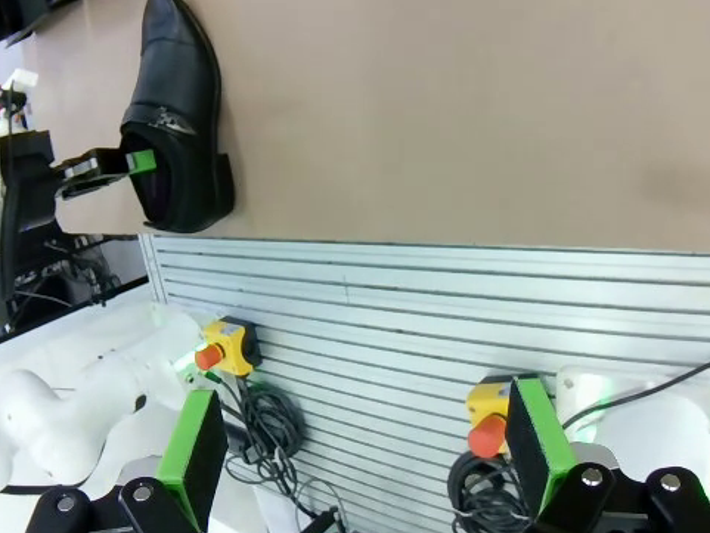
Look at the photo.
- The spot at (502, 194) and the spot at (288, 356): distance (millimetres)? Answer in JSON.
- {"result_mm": 549}
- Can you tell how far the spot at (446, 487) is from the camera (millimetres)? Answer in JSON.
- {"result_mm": 757}
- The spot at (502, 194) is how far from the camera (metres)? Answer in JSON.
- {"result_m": 0.403}
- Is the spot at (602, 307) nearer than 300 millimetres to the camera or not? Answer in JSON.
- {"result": false}
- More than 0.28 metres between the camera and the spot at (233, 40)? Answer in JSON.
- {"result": true}
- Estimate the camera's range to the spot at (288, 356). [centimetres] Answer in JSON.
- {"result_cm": 86.2}
